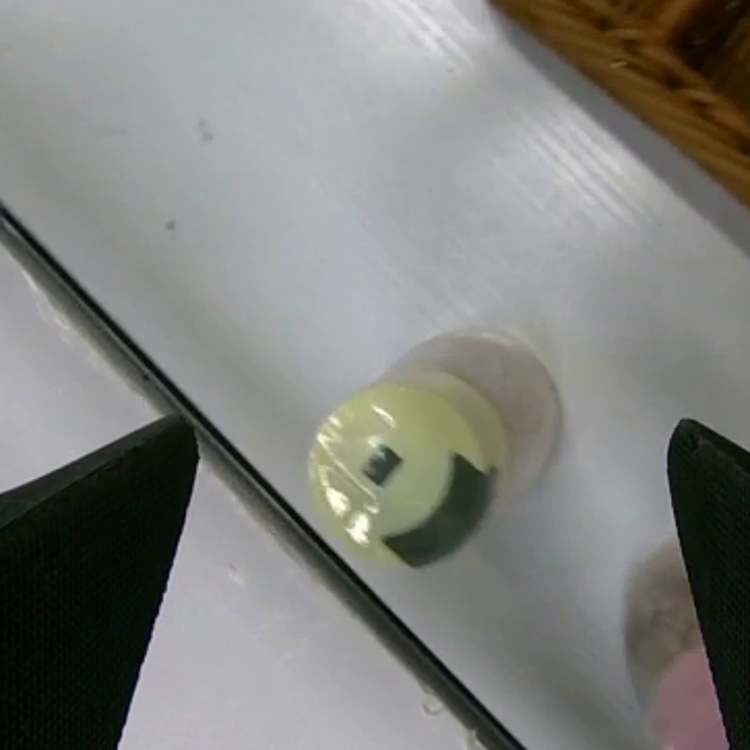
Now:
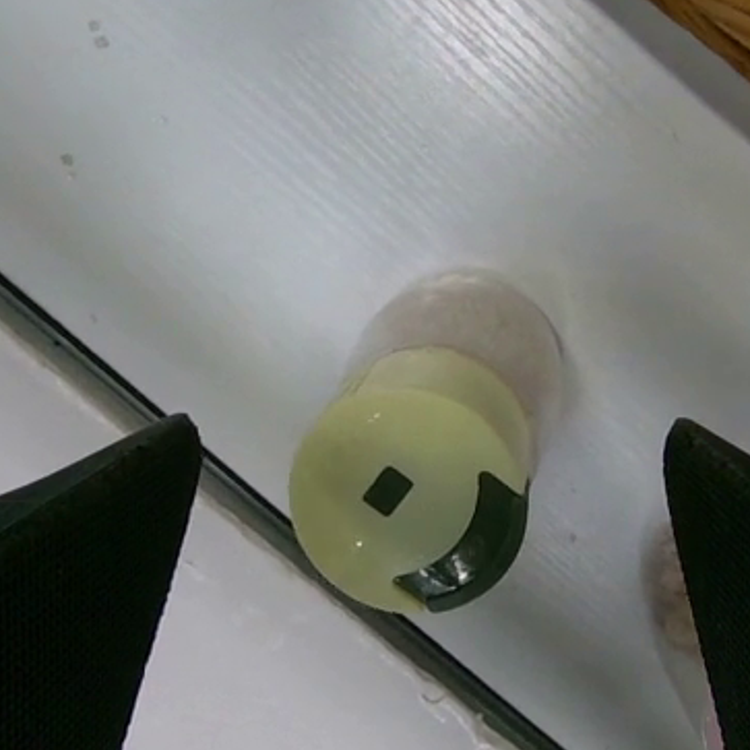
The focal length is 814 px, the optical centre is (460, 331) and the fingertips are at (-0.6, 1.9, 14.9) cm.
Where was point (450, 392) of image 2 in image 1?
[439, 394]
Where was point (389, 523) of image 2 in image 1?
[381, 491]
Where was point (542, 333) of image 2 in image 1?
[539, 381]
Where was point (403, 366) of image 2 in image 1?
[409, 378]
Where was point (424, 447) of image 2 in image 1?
[411, 430]
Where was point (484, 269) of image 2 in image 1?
[497, 330]
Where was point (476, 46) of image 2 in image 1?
[507, 156]
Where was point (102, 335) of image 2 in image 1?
[185, 371]
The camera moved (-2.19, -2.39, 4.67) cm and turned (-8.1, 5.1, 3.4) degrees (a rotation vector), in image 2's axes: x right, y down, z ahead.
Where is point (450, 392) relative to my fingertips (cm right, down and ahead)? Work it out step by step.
In image 1: (439, 394)
Lens distortion: small
With the camera's turn undone = (439, 394) rotated by (8.1, -5.1, -3.4) degrees = (366, 282)
Shift in y = 282 − 392 = -110 px
Pixels from centre = 282 − 331 = -49 px
Depth = (focal length × move down − pixels from centre × move ahead) ÷ shift = (814 × (-2.39) − (-49) × 4.67) ÷ (-110) = (-1945.46 − (-228.83)) ÷ (-110) = -1716.63 ÷ (-110) = 15.6 cm
Right of the camera = (x − centre x) × depth ÷ focal length = (450 − 460) × 15.6 ÷ 814 = -0.2 cm
Down from the camera = (y − centre y) × depth ÷ focal length = (392 − 331) × 15.6 ÷ 814 = 1.2 cm
From the fingertips = (right, down, depth) − fingertips = (-0.2, 1.2, 15.6) − (-0.6, 1.9, 14.9) = (0.4, -0.7, 0.7) cm
Is that point where the fingertips would close? maybe
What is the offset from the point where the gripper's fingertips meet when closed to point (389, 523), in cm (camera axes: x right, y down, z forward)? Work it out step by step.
In image 1: (381, 491)
Lens distortion: small
With the camera's turn undone = (381, 491) rotated by (8.1, -5.1, -3.4) degrees = (315, 382)
Shift in y = 382 − 523 = -141 px
Pixels from centre = 382 − 331 = 51 px
Depth = (focal length × move down − pixels from centre × move ahead) ÷ shift = (814 × (-2.39) − 51 × 4.67) ÷ (-141) = (-1945.46 − 238.17) ÷ (-141) = -2183.63 ÷ (-141) = 15.5 cm
Right of the camera = (x − centre x) × depth ÷ focal length = (389 − 460) × 15.5 ÷ 814 = -1.4 cm
Down from the camera = (y − centre y) × depth ÷ focal length = (523 − 331) × 15.5 ÷ 814 = 3.7 cm
From the fingertips = (right, down, depth) − fingertips = (-1.4, 3.7, 15.5) − (-0.6, 1.9, 14.9) = (-0.8, 1.8, 0.6) cm
Is that point where the fingertips would close? maybe
